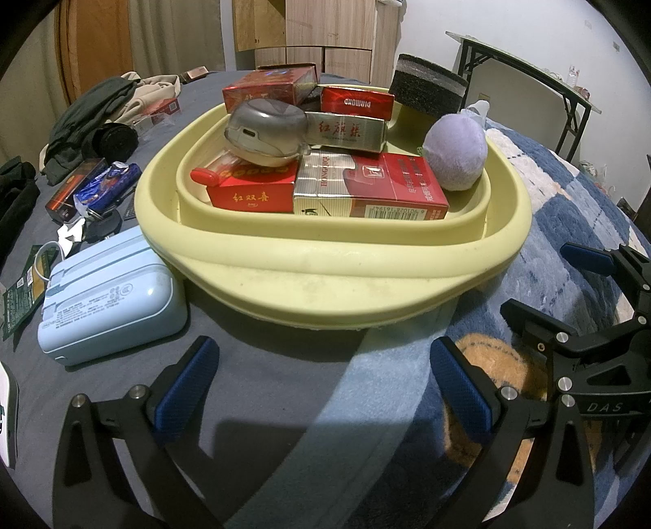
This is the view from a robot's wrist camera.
[request] Let me know the depth of the surface at (x=217, y=449).
[A] 5 centimetres
[B] 8 centimetres
[reply] B
[request] Distance between the surface at (x=418, y=421) and the surface at (x=432, y=374) please
[A] 2 centimetres
[B] 10 centimetres
[C] 5 centimetres
[D] 1 centimetre
[reply] A
[request] depth of the surface at (x=282, y=306)
[A] 8 centimetres
[B] 4 centimetres
[reply] A
[request] camera to the surface at (x=432, y=374) distance pls
[A] 6 centimetres
[B] 3 centimetres
[C] 10 centimetres
[reply] C
[request] How far is the surface at (x=377, y=379) from where the picture was taken?
[A] 5 centimetres
[B] 3 centimetres
[C] 10 centimetres
[reply] C
